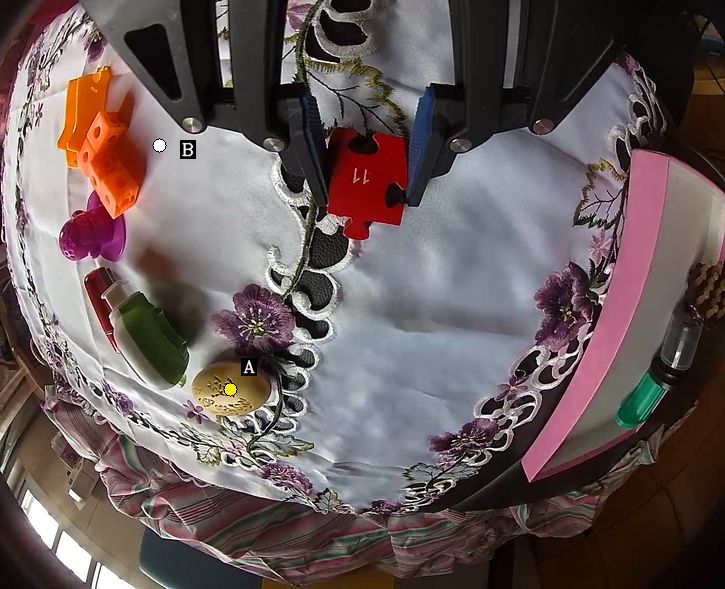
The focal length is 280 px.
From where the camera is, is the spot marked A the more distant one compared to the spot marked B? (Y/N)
Y
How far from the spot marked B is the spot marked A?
156 millimetres
